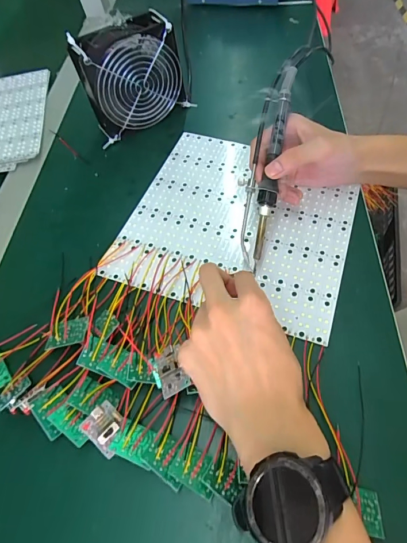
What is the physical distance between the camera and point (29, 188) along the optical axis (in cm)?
46.1

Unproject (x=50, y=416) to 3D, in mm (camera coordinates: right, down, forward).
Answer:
(-116, 111, 305)

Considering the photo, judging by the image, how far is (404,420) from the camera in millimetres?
288

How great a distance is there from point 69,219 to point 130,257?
10.1 centimetres

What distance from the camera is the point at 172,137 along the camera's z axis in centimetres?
47.8

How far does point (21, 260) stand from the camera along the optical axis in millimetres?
408

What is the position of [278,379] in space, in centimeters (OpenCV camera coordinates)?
(5.2, 7.2, 24.8)

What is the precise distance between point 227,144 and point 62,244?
233 mm

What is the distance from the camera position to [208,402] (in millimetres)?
265

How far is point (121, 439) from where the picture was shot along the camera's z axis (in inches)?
11.51

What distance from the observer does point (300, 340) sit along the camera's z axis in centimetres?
32.2

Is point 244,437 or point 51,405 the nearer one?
point 244,437

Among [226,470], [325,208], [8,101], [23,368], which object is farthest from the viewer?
[8,101]

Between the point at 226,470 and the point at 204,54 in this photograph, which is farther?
the point at 204,54

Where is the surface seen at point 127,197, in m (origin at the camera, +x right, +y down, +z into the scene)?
(-0.089, -0.089, 0.433)

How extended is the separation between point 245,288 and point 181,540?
17.7cm

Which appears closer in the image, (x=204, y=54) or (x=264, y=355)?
(x=264, y=355)

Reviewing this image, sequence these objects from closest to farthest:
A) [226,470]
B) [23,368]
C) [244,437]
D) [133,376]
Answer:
[244,437] → [226,470] → [133,376] → [23,368]

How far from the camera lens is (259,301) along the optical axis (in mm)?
259

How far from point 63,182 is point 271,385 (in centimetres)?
35.5

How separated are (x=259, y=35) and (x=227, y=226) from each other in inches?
17.68

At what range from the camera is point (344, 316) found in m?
0.329

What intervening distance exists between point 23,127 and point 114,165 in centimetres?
15.7
